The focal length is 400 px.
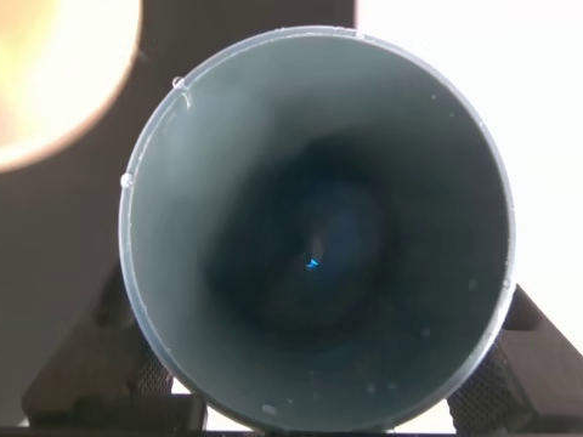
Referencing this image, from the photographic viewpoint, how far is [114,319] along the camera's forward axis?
81 mm

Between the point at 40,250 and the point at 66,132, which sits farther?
the point at 40,250

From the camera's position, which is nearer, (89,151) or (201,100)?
(201,100)

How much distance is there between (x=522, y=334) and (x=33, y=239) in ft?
0.875

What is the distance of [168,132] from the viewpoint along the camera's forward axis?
0.073 meters

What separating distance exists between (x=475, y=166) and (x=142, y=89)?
0.225m

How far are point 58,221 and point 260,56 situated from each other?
233 mm

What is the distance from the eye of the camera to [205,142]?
87 mm

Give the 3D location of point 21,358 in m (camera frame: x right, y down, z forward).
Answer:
(-0.204, 0.106, 0.284)

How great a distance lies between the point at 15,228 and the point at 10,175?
0.038 m

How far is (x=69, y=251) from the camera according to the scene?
0.271m

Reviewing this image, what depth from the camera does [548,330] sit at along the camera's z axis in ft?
0.265

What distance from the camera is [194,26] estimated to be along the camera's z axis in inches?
9.93

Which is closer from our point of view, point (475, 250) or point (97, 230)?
point (475, 250)

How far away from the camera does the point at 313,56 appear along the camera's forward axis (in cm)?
7.7

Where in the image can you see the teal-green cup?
(318,231)

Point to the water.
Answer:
[310, 262]

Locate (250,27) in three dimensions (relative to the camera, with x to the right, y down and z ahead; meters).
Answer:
(-0.030, -0.141, 0.290)

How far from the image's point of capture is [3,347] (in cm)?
26.8
